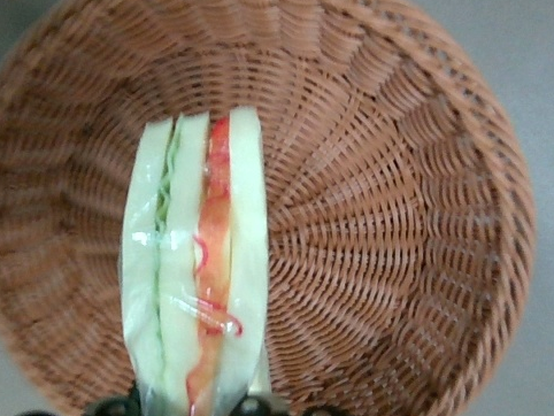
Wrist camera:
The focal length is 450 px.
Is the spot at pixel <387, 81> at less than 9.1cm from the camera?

Nope

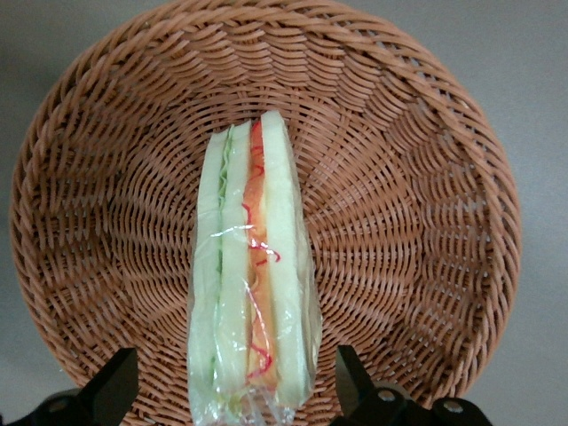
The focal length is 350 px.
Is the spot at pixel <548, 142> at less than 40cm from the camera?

Yep

